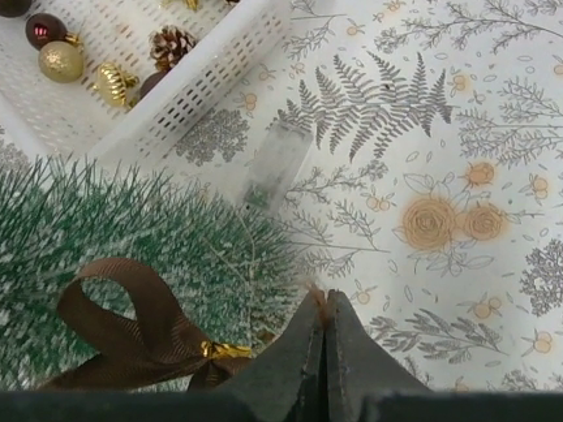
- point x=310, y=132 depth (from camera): 0.44 metres
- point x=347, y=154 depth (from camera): 0.43 metres
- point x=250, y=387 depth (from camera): 0.08 metres
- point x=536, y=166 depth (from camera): 0.38 metres
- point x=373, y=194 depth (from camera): 0.41 metres
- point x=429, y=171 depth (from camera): 0.40 metres
